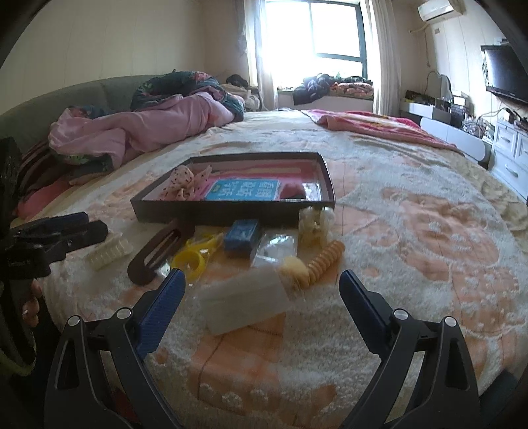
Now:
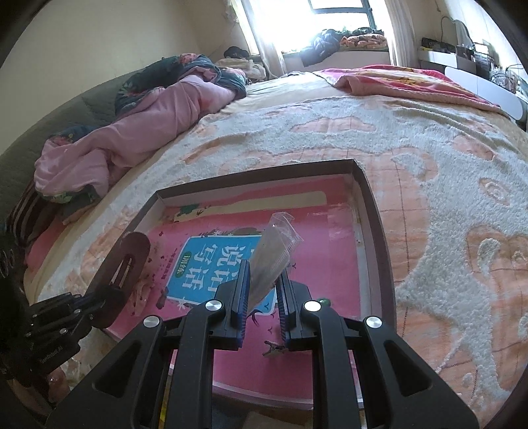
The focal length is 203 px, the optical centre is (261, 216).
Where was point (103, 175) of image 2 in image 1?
[121, 151]
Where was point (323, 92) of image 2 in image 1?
[306, 125]
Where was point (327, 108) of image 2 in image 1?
[307, 135]
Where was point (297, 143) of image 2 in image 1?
[284, 150]
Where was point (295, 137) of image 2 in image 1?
[283, 147]
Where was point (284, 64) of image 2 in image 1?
[277, 100]
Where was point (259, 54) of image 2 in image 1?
[257, 87]
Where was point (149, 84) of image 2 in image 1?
[164, 90]
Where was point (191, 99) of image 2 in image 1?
[203, 111]
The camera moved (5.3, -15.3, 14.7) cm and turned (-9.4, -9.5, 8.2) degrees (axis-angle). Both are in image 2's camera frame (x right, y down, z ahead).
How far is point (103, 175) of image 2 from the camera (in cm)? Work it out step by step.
Match in image 1: (121, 151)
Lens distortion: too large to triangulate
Estimated depth: about 53.8 cm
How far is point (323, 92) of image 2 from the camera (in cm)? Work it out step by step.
Match in image 1: (306, 125)
Lens distortion: too large to triangulate
Estimated depth: about 60.0 cm
